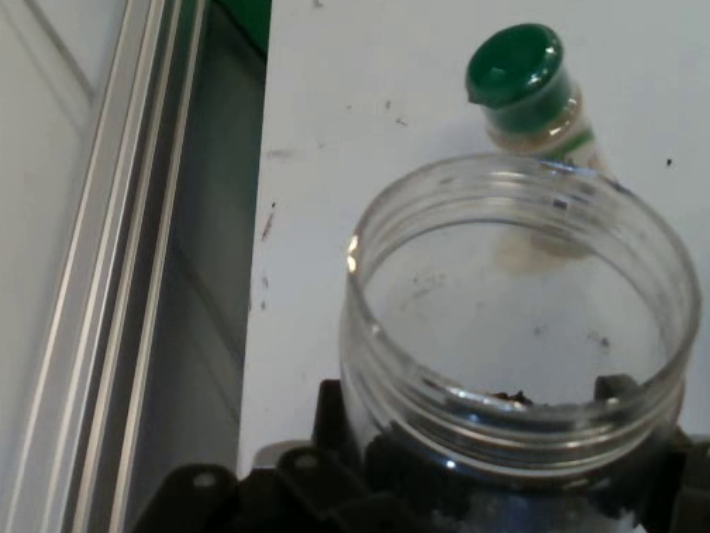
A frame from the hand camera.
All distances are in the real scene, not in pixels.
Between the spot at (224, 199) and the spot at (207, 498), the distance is 0.795 m.
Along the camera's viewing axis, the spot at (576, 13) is 0.467 m out.
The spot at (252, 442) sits 0.426 m from the camera.
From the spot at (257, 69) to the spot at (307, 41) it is 0.522 m.
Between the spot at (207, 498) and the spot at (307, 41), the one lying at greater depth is the spot at (307, 41).
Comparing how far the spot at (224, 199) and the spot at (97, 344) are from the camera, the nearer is the spot at (97, 344).
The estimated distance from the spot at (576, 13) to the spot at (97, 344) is 0.351 m.
